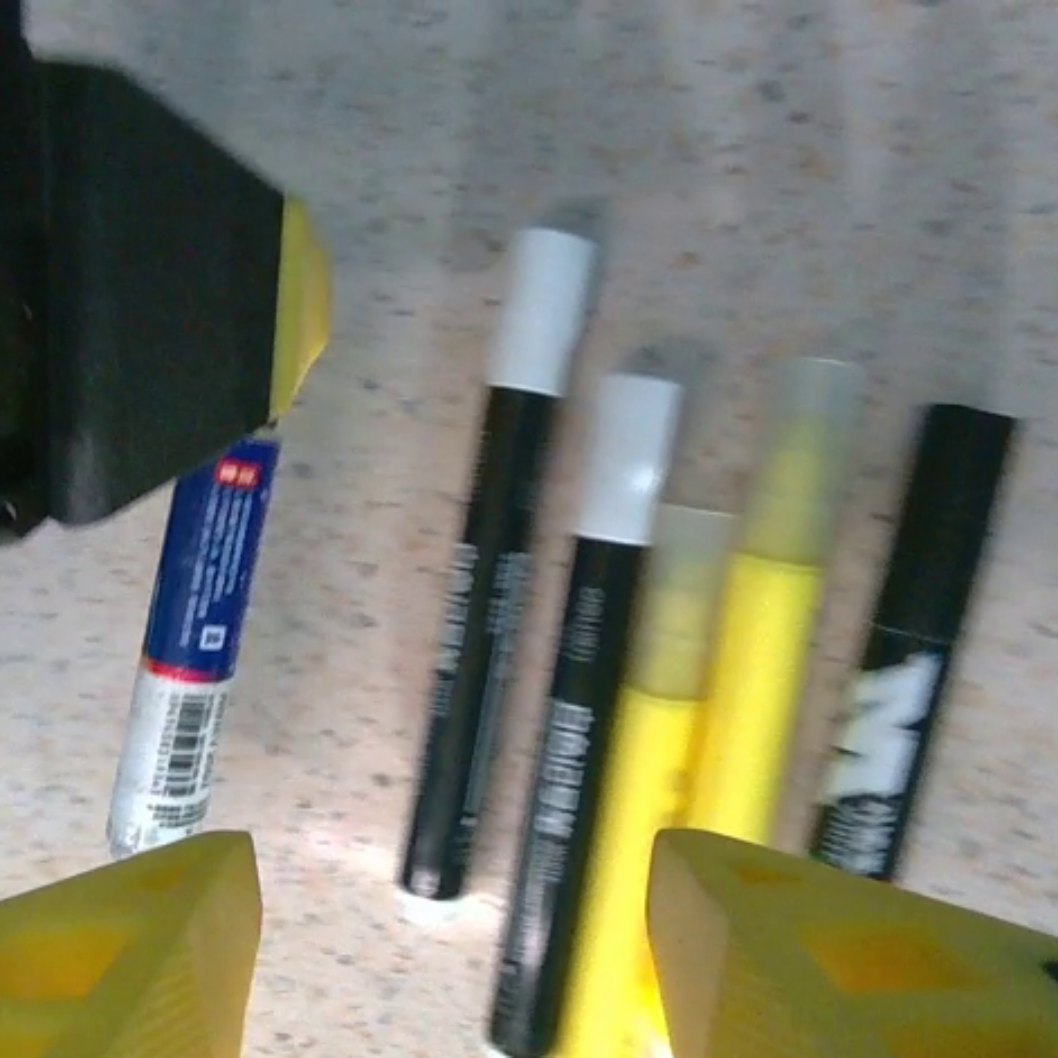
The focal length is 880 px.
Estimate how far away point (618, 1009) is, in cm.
17.0
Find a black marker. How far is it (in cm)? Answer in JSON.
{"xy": [872, 785], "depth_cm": 14.6}
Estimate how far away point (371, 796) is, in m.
0.204
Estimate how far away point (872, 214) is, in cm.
15.5
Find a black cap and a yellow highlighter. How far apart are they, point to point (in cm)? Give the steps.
Black cap: pixel (962, 448), depth ≈ 14.1 cm
Yellow highlighter: pixel (603, 1032), depth ≈ 17.2 cm
Difference across the image ≈ 12.3 cm
Depth difference = 17.2 - 14.1 = 3.1 cm
Distance = sqrt(difference across the image^2 + depth difference^2) = sqrt(12.3^2 + 3.1^2) = 12.7 cm
